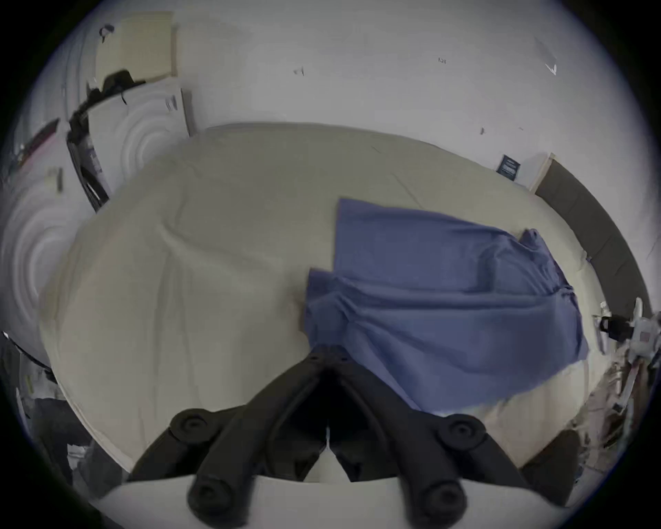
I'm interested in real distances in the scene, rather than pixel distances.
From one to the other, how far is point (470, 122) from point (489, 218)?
2.678 feet

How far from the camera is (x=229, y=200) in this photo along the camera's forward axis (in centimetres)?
24.4

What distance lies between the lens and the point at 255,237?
0.22m

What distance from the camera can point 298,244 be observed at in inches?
8.92

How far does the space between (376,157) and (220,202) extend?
0.35 meters

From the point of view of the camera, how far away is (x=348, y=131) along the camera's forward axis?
0.51 m

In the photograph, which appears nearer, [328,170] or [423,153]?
[328,170]

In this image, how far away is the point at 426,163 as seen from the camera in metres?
0.47

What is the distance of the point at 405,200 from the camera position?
1.026ft

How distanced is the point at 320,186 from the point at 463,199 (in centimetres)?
34.7

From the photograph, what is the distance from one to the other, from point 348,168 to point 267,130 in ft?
0.93

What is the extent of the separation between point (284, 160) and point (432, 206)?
0.949ft

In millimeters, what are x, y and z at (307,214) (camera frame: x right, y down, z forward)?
(-31, -67, 251)

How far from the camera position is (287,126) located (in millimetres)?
468

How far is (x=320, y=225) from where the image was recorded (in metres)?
0.25

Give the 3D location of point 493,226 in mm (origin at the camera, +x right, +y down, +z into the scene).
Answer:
(383, -93, 350)

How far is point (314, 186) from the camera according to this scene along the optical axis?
0.29 meters

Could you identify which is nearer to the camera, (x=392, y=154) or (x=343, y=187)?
(x=343, y=187)

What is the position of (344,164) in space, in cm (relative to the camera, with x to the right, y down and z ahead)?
(2.6, -19.7, 35.1)

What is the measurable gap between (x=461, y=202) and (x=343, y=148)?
30.1cm
